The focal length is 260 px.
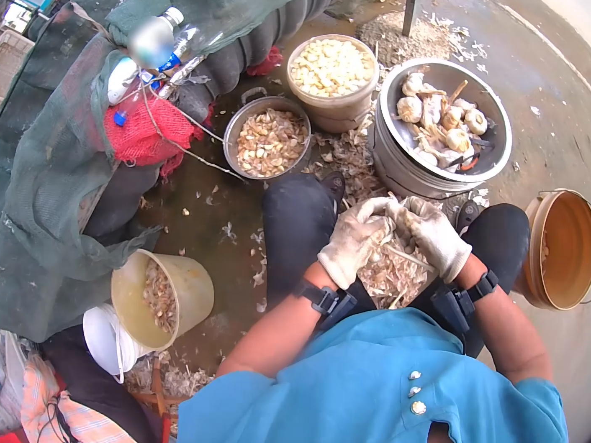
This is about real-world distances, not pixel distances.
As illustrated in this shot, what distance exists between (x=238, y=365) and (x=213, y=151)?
85.2 cm

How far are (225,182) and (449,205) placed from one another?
0.807 m

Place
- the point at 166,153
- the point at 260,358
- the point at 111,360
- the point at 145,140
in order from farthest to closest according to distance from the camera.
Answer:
the point at 111,360, the point at 166,153, the point at 145,140, the point at 260,358

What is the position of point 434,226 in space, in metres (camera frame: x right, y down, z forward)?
(0.185, 0.007, 0.306)

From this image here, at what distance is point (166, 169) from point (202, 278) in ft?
1.508

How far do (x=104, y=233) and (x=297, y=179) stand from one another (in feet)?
1.982

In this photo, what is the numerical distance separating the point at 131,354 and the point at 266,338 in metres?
0.710

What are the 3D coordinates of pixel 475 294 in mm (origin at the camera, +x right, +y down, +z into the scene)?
(236, 96, 266)

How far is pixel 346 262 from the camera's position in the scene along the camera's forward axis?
331 millimetres

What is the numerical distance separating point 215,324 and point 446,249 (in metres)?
0.859

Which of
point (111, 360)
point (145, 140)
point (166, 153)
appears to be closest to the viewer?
point (145, 140)

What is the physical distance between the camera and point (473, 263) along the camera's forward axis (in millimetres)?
275

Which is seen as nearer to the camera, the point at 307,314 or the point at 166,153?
the point at 307,314

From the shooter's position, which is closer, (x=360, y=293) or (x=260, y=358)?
(x=260, y=358)

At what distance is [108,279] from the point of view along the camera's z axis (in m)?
0.670

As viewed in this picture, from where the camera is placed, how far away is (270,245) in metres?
0.411

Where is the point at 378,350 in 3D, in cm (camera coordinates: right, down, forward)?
(10.0, 15.5, 27.0)

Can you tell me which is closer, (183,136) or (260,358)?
(260,358)

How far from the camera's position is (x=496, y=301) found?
0.809 ft

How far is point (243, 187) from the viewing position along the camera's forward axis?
92.5 cm

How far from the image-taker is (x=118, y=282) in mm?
704

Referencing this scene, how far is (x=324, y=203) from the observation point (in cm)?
41.5

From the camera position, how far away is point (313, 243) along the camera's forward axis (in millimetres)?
372
